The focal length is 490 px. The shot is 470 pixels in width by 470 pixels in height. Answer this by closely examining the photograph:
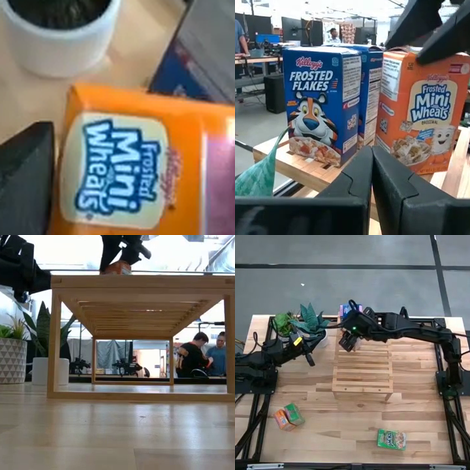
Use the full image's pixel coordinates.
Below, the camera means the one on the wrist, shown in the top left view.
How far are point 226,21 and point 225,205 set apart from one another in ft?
0.199

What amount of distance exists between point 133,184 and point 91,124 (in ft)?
0.047

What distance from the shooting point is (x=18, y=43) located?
0.376 metres

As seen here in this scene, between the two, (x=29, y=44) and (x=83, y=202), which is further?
(x=29, y=44)

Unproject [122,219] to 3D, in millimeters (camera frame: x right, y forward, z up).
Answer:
(1, 95, -19)

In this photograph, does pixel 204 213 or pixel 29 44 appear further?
pixel 29 44

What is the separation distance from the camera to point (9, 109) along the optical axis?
408 mm

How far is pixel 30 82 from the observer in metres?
0.417

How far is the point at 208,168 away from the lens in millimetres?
98

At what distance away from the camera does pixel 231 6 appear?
0.437ft

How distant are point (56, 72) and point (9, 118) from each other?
2.10 inches

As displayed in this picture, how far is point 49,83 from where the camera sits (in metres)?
0.419

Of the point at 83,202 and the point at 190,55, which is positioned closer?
the point at 83,202

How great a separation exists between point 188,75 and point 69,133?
0.083 m

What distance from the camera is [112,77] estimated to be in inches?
16.55

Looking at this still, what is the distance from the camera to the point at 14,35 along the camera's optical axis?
37.0cm

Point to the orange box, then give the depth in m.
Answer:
[149,191], 0.096 m

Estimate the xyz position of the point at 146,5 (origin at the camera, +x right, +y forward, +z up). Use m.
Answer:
(0.028, 0.450, 0.106)
